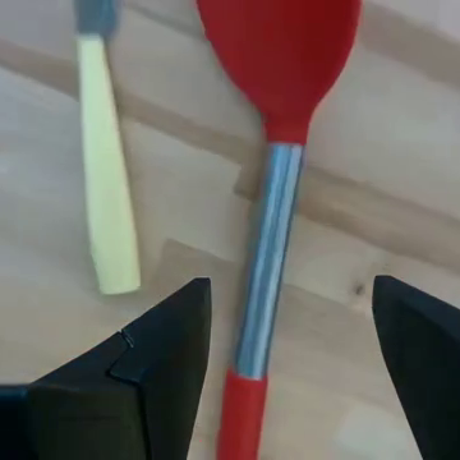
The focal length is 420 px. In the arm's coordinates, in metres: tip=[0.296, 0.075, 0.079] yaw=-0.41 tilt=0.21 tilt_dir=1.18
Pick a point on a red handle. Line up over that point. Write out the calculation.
Red handle: pixel (244, 390)
Where the gripper would land: (286, 243)
Gap right in the picture ≈ -0.018 m
Gap up in the picture ≈ -0.068 m
Picture right, in the arm's axes = (cos(yaw), sin(yaw)) = (cos(-0.41), sin(-0.41)) = (0.917, -0.399)
Picture up, in the arm's axes = (-sin(yaw), cos(yaw)) = (0.399, 0.917)
Move = gap right × picture right + gap up × picture up = -0.018 × (0.917, -0.399) + (-0.068) × (0.399, 0.917) = (-0.044, -0.055) m
New position = tip + move = (0.296, 0.075) + (-0.044, -0.055) = (0.252, 0.020) m
Distance to move = √((-0.044)² + (-0.055)²) = 0.070 m
Lined up already (within 0.02 m)? 0.070 ≥ 0.02, so no
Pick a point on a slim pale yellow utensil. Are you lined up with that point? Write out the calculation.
Slim pale yellow utensil: pixel (111, 217)
Where the gripper would land: (286, 243)
Gap right in the picture ≈ -0.079 m
Gap up in the picture ≈ 0.011 m
Picture right, in the arm's axes = (cos(yaw), sin(yaw)) = (cos(-0.41), sin(-0.41)) = (0.917, -0.399)
Picture up, in the arm's axes = (-sin(yaw), cos(yaw)) = (0.399, 0.917)
Move = gap right × picture right + gap up × picture up = -0.079 × (0.917, -0.399) + 0.011 × (0.399, 0.917) = (-0.068, 0.042) m
New position = tip + move = (0.296, 0.075) + (-0.068, 0.042) = (0.228, 0.117) m
Distance to move = √((-0.068)² + 0.042²) = 0.080 m
Lined up (within 0.02 m)? 0.080 ≥ 0.02, so no
